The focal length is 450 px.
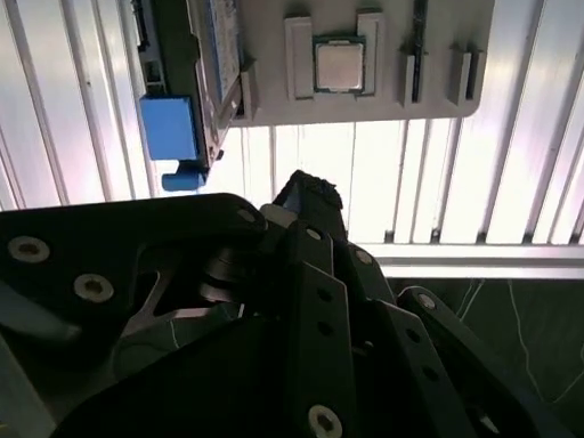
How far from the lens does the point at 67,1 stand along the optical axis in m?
0.310

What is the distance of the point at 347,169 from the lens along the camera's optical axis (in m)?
0.367

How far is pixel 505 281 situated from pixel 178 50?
4.779 ft

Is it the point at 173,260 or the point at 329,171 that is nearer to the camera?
the point at 173,260

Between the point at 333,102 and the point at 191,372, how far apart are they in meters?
0.286

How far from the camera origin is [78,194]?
381 millimetres

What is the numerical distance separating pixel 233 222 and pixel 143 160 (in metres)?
0.285

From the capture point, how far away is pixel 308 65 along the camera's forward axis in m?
0.313

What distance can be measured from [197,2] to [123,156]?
21.2 cm

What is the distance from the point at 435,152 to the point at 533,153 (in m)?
0.076

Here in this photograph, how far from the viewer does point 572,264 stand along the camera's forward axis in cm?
40.7

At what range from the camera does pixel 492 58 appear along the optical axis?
0.324 meters

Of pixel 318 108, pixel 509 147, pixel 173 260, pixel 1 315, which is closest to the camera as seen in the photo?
pixel 1 315

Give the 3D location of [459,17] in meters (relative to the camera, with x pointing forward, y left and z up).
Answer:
(0.304, -0.111, 0.134)

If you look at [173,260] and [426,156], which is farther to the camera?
[426,156]

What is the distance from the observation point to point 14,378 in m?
0.067

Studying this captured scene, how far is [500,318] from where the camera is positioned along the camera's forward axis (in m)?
1.482

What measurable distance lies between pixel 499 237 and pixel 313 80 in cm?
21.4

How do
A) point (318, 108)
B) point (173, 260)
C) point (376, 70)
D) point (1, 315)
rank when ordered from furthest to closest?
point (318, 108) > point (376, 70) > point (173, 260) > point (1, 315)

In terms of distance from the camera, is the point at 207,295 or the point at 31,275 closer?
the point at 31,275

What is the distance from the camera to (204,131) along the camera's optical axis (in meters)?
0.190

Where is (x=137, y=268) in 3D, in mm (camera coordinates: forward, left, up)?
(80, 28, -9)

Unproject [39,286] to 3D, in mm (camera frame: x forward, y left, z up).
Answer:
(66, 38, -10)
